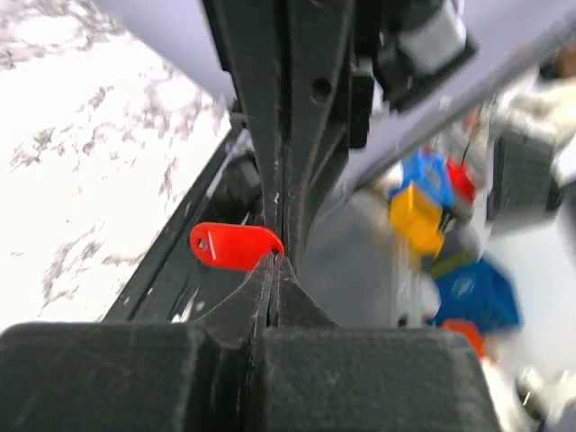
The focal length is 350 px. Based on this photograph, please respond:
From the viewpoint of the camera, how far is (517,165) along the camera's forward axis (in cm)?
59.1

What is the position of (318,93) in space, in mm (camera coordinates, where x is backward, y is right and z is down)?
(-136, 11, -49)

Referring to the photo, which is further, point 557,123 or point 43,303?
point 557,123

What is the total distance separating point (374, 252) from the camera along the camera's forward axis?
0.865 m

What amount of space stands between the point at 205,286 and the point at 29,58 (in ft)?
1.455

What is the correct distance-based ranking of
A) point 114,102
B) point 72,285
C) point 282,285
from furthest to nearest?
1. point 114,102
2. point 72,285
3. point 282,285

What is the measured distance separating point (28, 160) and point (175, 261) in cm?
23.5

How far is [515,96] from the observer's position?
4.270 ft

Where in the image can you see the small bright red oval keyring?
(236,246)

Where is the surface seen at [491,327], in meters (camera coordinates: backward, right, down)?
(-2.104, 1.214, 0.644)

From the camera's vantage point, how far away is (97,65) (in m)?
0.610

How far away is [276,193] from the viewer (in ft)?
0.483

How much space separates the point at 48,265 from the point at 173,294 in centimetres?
15.9

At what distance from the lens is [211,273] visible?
560 millimetres

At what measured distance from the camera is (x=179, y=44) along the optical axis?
735 mm

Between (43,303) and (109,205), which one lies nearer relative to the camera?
(43,303)

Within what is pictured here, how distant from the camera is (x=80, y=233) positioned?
0.465 m

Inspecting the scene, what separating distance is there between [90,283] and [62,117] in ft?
0.867
